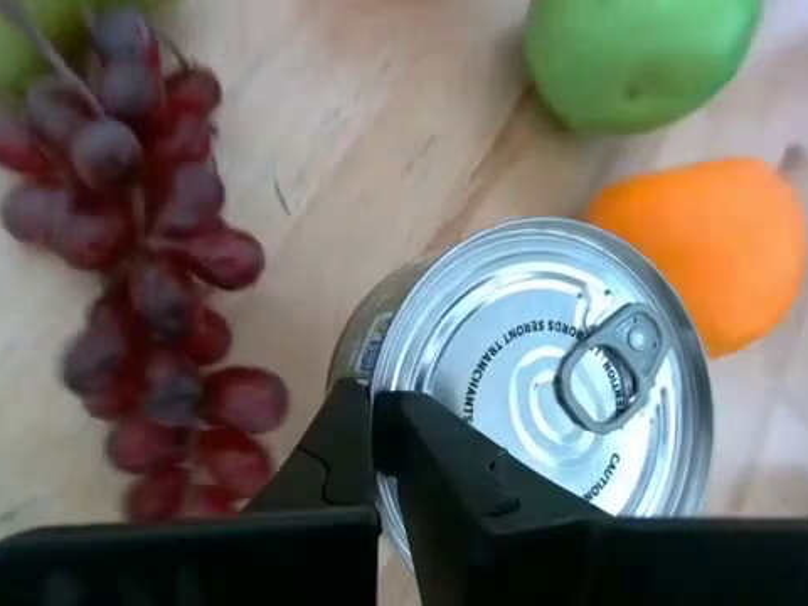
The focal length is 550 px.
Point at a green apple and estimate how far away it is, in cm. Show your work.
Location: (633, 59)
Endpoints: (529, 66), (738, 66)
Size in the image = 738 − 529 = 209 px
Real size ≈ 7.2 cm
Depth = focal length × real size ÷ size in the image = 550 × 7.2 ÷ 209 = 18.9 cm
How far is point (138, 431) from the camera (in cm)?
15.1
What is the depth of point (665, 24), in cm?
18.2
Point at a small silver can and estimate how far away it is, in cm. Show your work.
Location: (529, 325)
Endpoints: (395, 272), (712, 422)
Size in the image = √((712 − 395)² + (422 − 272)²) = 351 px
Real size ≈ 7.8 cm
Depth = focal length × real size ÷ size in the image = 550 × 7.8 ÷ 351 = 12.2 cm
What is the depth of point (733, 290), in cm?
18.2
